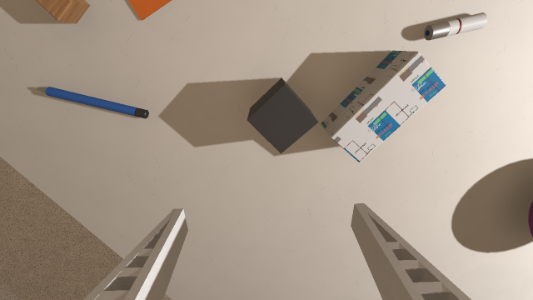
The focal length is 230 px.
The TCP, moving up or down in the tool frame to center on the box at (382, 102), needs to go 0.030 m up.
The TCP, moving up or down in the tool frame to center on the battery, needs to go 0.095 m up.
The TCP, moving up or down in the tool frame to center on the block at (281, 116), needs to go 0.018 m up.
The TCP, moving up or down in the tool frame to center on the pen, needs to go 0.022 m up.
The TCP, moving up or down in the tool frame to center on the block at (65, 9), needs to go 0.108 m up.
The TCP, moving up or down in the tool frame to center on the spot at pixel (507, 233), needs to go 0.178 m down.
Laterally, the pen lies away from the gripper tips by 0.189 m left.
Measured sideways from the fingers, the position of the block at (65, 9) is 0.179 m left.
